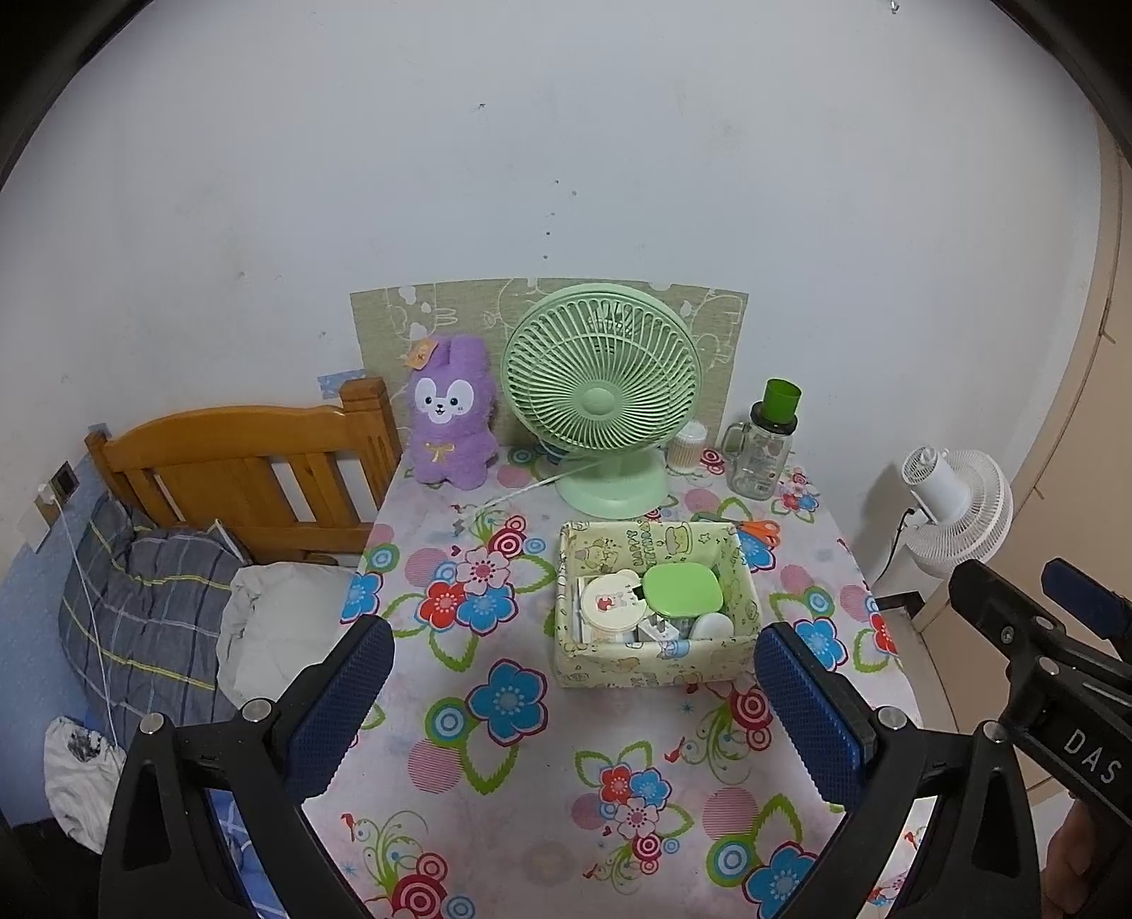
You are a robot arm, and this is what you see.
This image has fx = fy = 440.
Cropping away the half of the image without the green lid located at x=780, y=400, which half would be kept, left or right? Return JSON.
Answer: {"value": "right"}
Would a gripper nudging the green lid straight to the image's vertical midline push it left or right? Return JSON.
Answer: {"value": "left"}
